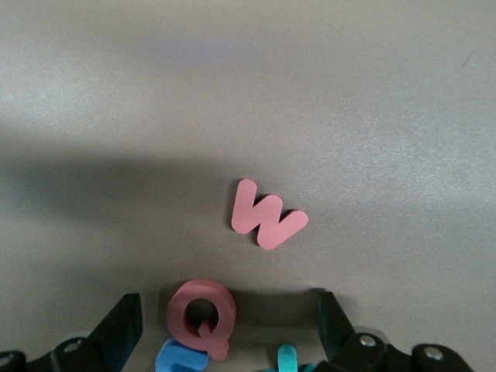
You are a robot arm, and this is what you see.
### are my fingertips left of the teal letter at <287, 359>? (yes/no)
yes

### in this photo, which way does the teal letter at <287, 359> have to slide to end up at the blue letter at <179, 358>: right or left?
left

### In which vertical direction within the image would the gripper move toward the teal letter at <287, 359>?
down

